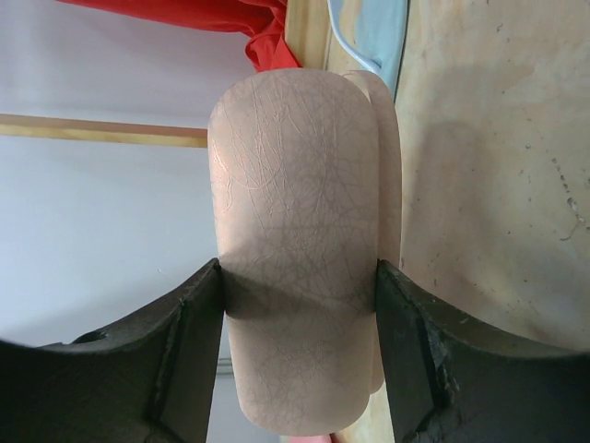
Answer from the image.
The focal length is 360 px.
What's the remaining forward stroke to the light-blue cloth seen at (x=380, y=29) (millimeters)?

184 millimetres

Whether the light-blue cloth is to the gripper's right. Yes or no?

Yes

